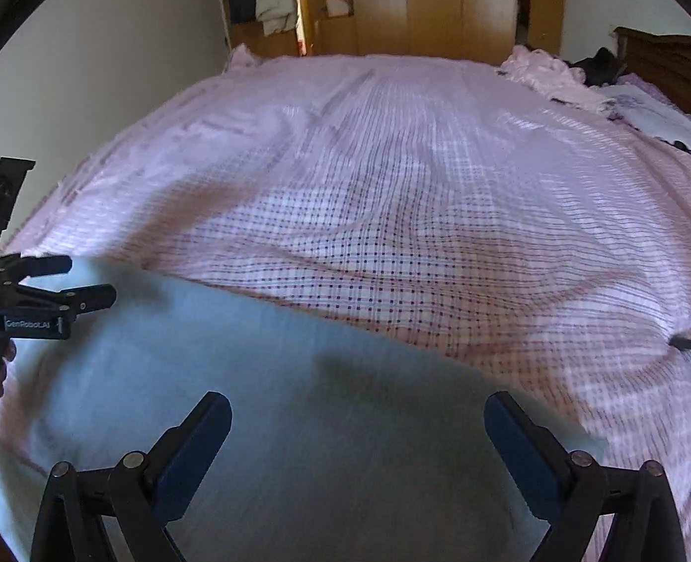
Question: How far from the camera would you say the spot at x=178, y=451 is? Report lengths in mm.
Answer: 64 mm.

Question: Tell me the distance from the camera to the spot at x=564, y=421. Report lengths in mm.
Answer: 125 mm.

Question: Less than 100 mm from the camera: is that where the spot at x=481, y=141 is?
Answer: No.

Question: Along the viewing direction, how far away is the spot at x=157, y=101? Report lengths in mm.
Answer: 1833 mm.

